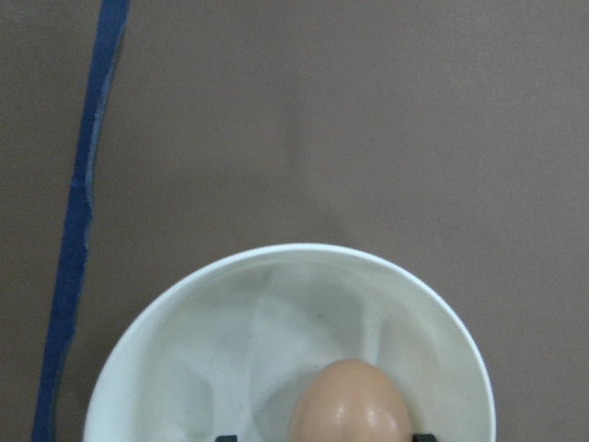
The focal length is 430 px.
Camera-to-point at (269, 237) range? approximately 16.7 centimeters
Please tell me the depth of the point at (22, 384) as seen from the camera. approximately 15.9 centimeters
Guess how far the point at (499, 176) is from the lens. approximately 17.7 centimeters
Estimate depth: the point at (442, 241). approximately 17.5 centimeters
